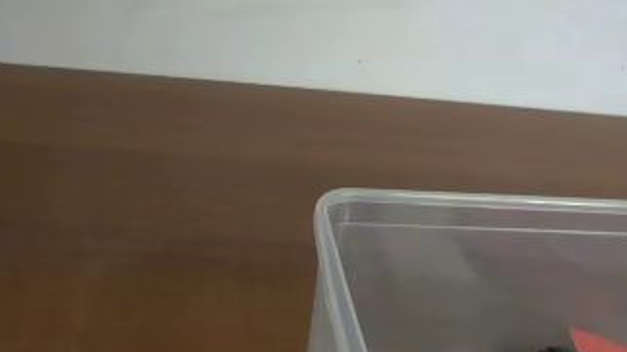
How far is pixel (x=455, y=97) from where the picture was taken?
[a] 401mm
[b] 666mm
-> b
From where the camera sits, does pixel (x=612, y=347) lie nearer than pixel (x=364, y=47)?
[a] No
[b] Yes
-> b
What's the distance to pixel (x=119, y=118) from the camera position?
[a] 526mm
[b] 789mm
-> a
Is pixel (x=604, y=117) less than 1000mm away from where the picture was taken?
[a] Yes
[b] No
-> a
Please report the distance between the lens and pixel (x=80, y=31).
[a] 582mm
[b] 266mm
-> a
